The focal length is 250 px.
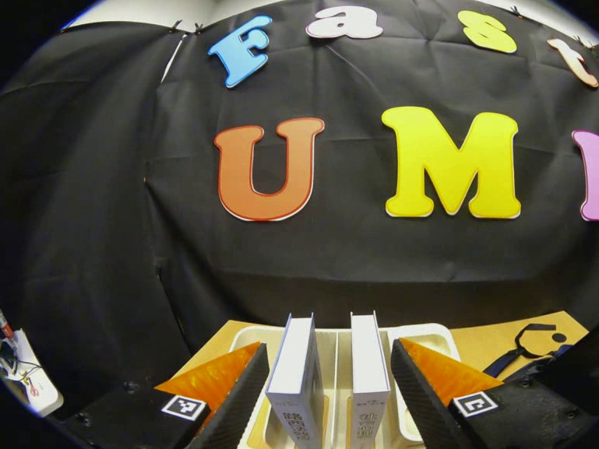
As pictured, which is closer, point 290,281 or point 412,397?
point 412,397

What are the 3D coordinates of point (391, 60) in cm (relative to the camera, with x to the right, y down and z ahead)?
(20.4, -46.8, 44.8)

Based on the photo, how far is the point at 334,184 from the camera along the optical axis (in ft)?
1.67

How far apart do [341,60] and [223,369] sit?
69.0 cm

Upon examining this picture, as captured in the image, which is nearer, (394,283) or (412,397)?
(412,397)

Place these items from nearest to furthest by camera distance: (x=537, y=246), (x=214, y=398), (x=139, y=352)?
(x=214, y=398) < (x=537, y=246) < (x=139, y=352)

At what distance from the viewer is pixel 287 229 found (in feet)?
1.78

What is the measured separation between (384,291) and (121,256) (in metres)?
0.70

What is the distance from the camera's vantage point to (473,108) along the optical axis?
0.40 m

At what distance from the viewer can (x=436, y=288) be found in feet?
1.51

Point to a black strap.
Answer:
[519, 349]

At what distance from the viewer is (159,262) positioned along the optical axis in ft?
2.12

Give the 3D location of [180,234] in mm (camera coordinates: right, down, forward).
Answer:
(-326, 26, 619)

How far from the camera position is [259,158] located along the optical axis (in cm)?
54.6

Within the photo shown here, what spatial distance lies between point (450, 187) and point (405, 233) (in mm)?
149

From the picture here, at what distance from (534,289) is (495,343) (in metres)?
0.19

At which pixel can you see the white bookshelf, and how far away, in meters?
(423,335), 0.258 meters

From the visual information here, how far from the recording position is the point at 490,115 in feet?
1.26

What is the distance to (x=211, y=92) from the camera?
592 millimetres
